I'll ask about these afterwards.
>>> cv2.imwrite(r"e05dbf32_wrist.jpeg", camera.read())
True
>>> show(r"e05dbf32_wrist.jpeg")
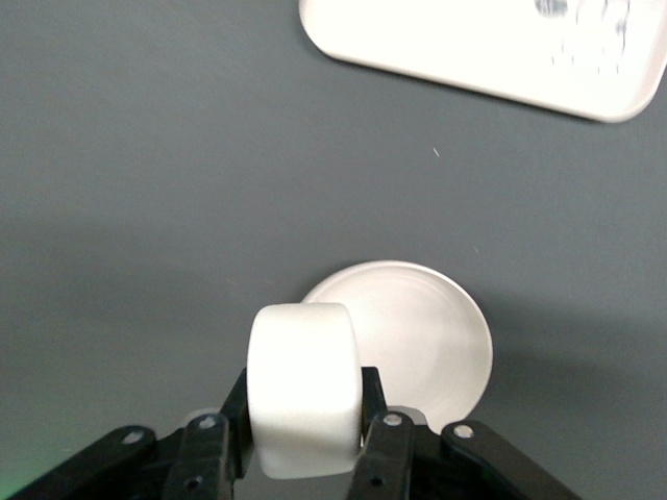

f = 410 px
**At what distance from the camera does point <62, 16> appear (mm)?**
346 millimeters.

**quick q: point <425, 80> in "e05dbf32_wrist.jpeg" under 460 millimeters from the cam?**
Yes.

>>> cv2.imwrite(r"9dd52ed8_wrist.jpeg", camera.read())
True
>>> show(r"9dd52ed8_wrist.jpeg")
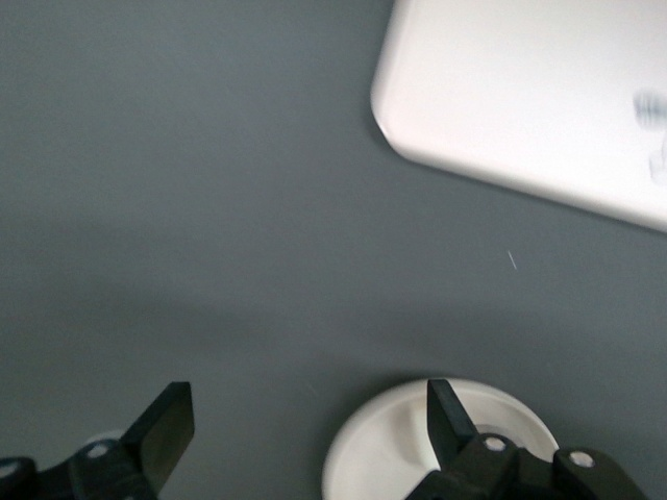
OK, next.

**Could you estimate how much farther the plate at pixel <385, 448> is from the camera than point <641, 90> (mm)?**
55 millimeters.

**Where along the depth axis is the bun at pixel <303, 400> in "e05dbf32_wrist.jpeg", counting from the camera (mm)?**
124 millimeters.

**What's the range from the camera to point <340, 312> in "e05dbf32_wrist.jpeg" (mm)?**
141 millimeters.

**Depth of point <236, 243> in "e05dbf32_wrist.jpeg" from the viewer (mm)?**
389 millimeters.

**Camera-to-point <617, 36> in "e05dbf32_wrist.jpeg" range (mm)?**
338 millimeters.

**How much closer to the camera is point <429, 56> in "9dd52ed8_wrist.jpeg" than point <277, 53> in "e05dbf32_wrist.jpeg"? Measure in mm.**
49 millimeters.

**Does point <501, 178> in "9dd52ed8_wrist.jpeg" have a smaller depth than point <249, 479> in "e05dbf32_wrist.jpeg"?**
Yes.

